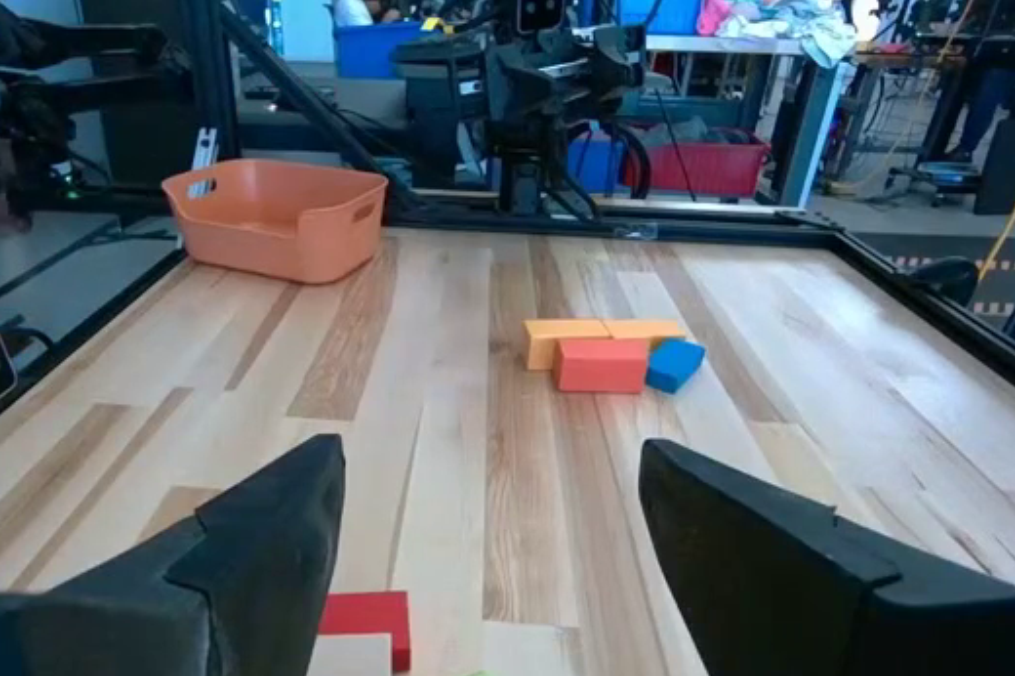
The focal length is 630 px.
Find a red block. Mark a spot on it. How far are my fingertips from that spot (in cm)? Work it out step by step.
Where the fingertips would meet: pixel (498, 464), depth ~ 10.9 cm
Red block: pixel (598, 366), depth ~ 44.9 cm
Forward = object depth - fingertip depth = 44.9 - 10.9 = 34.0 cm
Right of the fingertips ~ 10.4 cm
Down from the fingertips ~ -1.2 cm
Total distance = sqrt(forward**2 + right**2 + down**2) = sqrt(34.0**2 + 10.4**2 + (-1.2)**2) = 35.6 cm
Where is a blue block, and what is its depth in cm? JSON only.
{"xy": [676, 358], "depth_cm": 47.3}
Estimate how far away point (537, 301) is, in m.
0.600
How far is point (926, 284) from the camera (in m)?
0.626
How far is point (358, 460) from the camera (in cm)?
38.5
